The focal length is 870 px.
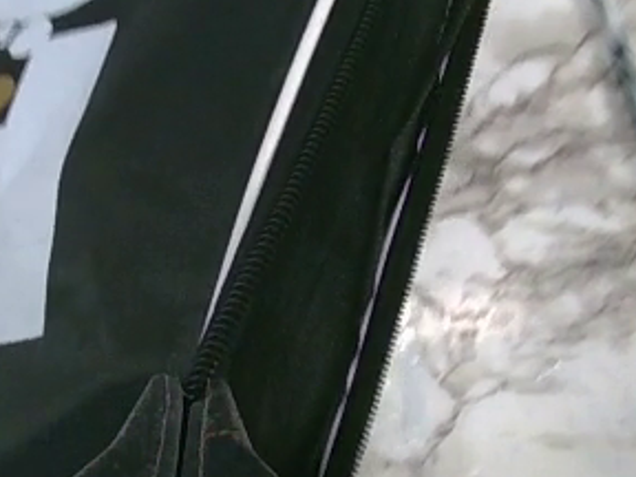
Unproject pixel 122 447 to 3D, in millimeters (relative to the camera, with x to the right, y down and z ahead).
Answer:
(-25, 27, 107)

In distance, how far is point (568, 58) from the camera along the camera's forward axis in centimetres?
38.7

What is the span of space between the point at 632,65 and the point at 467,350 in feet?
0.499

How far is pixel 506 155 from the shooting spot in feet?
1.202

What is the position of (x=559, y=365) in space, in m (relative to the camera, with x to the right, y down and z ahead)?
(0.095, 0.051, 0.351)

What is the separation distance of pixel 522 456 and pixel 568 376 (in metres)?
0.038

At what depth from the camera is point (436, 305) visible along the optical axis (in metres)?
0.340

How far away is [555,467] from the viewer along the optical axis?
0.339 m

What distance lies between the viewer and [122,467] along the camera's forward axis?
9.9 cm

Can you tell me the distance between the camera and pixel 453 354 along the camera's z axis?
1.108 feet

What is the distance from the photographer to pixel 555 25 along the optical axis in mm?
389

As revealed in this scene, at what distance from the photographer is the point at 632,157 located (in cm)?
38.5

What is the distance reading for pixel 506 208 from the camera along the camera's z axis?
0.360 meters

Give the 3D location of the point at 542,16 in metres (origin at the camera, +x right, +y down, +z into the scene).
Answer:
(0.095, -0.095, 0.389)
